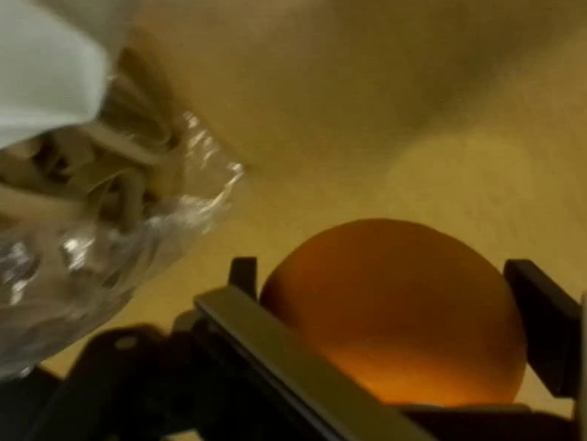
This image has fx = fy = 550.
### Point to an orange toy fruit, then give the depth in centimetres.
(398, 308), 12.5 cm

### Determine whether the surface at (123, 266) or the surface at (576, 49) is closer to the camera.
the surface at (576, 49)

